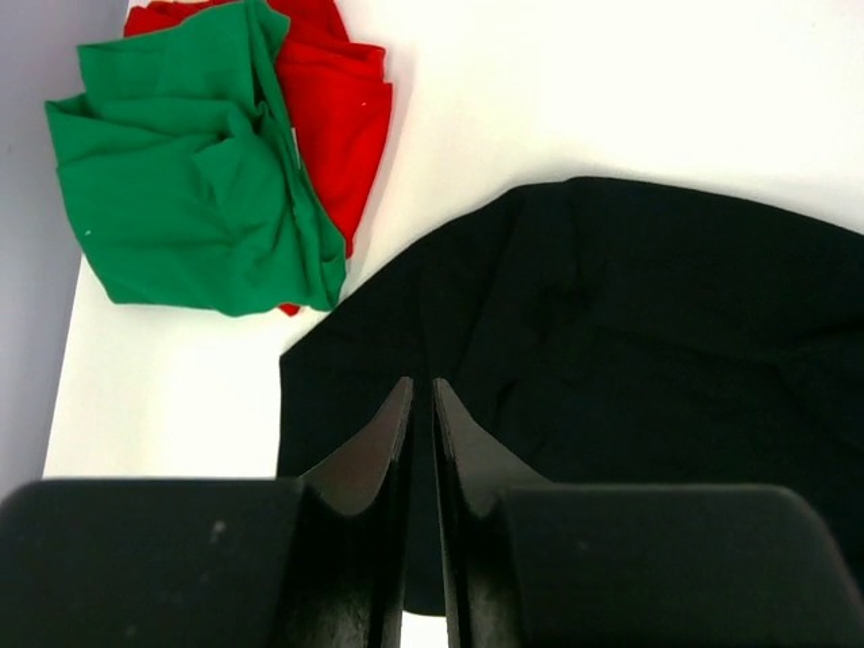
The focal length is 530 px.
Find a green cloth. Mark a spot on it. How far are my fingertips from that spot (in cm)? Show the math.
Where the fingertips would meet: at (421, 392), depth: about 14.9 cm
Green cloth: at (193, 208), depth: about 40.3 cm
Ahead = object depth - fingertip depth = 40.3 - 14.9 = 25.4 cm
Right of the fingertips: about -18.0 cm
Down from the fingertips: about -10.9 cm
Straight-line distance = sqrt(ahead^2 + right^2 + down^2) = sqrt(25.4^2 + (-18.0)^2 + (-10.9)^2) = 33.0 cm
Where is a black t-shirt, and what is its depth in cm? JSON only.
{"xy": [637, 331], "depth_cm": 39.4}
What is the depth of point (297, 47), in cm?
37.2
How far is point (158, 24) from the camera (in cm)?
39.6
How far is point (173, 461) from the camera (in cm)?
48.3
